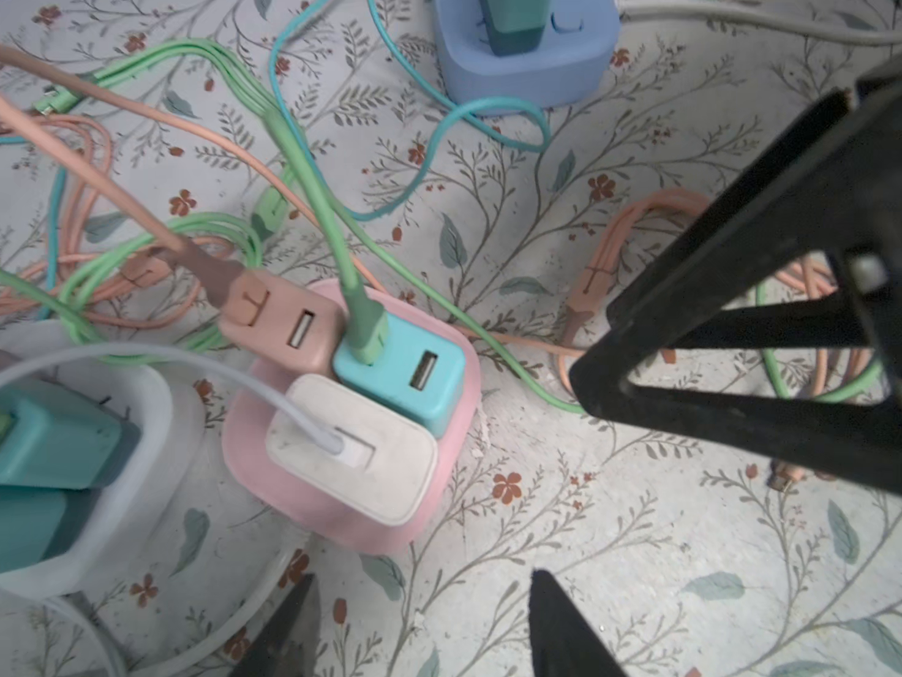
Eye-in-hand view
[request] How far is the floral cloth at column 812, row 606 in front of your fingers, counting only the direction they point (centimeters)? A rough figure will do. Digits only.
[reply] 5
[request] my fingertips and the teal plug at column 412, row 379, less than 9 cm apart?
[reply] yes
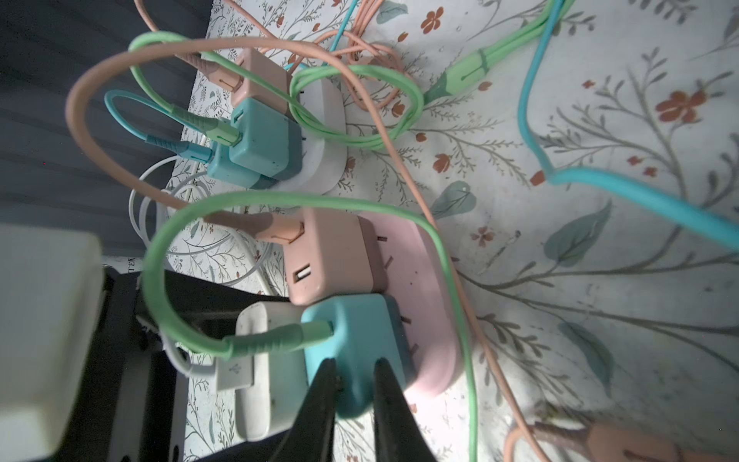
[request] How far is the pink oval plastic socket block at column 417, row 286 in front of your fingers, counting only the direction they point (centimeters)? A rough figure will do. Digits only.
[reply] 4
